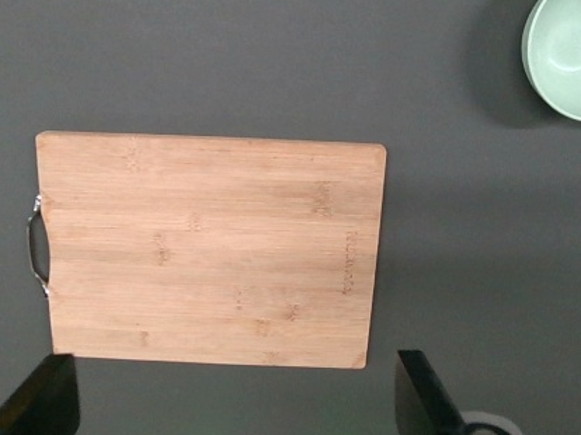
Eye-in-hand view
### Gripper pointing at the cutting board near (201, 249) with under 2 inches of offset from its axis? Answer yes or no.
No

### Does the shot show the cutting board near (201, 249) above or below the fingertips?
Above

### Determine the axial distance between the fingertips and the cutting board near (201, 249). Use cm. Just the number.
37.1

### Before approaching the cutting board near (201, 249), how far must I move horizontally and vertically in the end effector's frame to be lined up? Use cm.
6.0 to the left; 3.7 down

